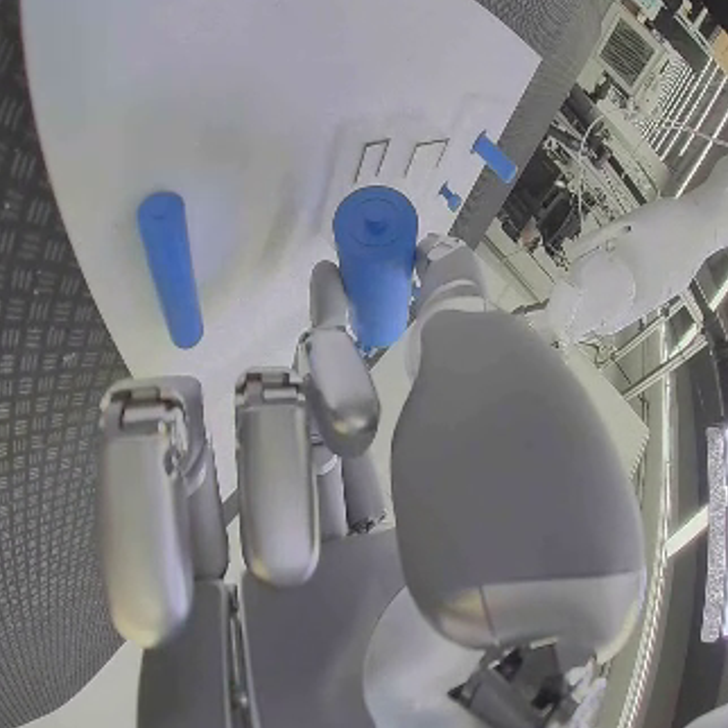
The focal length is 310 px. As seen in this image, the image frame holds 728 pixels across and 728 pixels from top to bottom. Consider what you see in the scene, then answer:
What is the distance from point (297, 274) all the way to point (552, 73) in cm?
40.7

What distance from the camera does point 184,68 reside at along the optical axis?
0.197 ft

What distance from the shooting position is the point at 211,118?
0.08 meters

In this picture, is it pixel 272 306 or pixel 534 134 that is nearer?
pixel 272 306

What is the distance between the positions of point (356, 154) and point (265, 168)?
5.2 centimetres

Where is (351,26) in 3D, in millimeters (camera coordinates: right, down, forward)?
(-7, -100, 85)

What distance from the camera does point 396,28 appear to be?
0.10 meters

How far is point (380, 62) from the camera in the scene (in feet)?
0.35

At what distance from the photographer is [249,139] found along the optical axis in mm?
92

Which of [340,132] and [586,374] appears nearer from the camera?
[340,132]

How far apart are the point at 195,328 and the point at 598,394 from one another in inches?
57.18

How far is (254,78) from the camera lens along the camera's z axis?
0.253 feet

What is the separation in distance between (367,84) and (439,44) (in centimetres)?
5.2

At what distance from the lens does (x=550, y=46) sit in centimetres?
21.7

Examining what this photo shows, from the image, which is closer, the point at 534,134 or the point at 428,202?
the point at 428,202

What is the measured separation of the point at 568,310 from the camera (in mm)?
300

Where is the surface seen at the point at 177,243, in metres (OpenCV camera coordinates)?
(-0.056, -0.028, 0.078)
